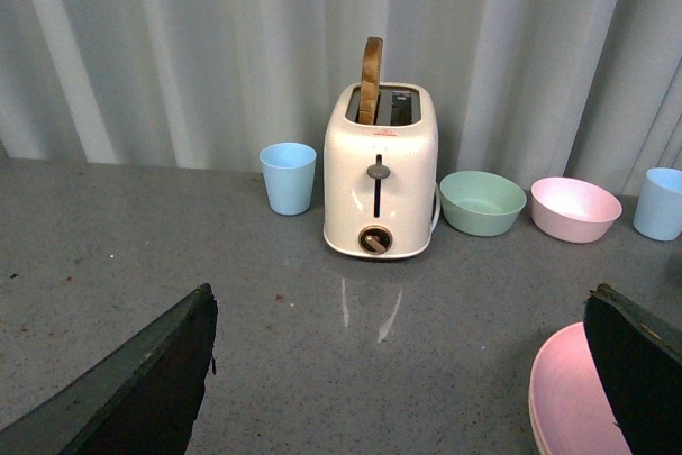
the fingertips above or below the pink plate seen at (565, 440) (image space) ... above
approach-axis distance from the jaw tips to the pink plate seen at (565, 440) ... 13.4 centimetres
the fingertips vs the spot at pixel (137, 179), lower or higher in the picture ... lower
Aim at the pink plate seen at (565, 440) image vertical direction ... down
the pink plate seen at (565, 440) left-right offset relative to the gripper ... 15.5 centimetres right
